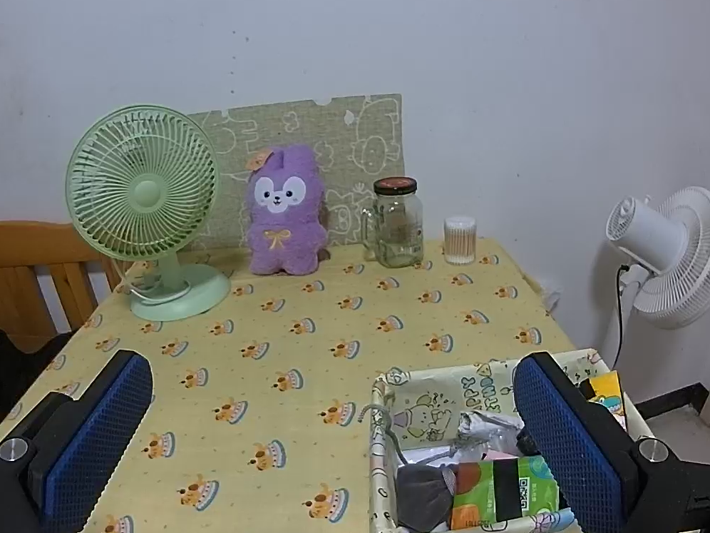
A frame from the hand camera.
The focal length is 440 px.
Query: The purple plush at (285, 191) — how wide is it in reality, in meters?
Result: 0.120 m
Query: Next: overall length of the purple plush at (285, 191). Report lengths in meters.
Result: 0.220 m
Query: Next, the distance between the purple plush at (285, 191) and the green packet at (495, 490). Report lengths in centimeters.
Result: 58.5 cm
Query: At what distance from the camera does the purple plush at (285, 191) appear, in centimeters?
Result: 74.2 cm
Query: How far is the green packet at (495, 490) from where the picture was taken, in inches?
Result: 9.6 in
